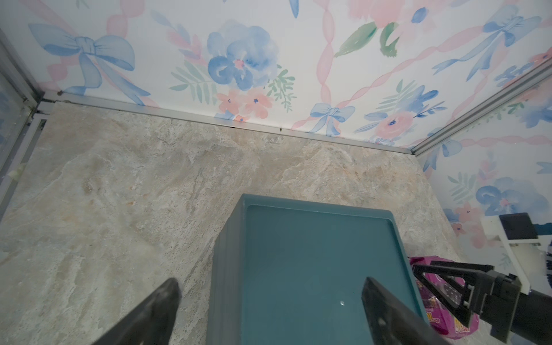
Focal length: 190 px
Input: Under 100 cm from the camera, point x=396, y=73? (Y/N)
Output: Y.
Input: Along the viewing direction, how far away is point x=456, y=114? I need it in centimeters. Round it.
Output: Roughly 66 cm from the viewpoint.
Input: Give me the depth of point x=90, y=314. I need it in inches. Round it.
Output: Somewhere near 10 in.
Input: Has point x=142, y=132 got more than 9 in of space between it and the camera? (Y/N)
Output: Y.
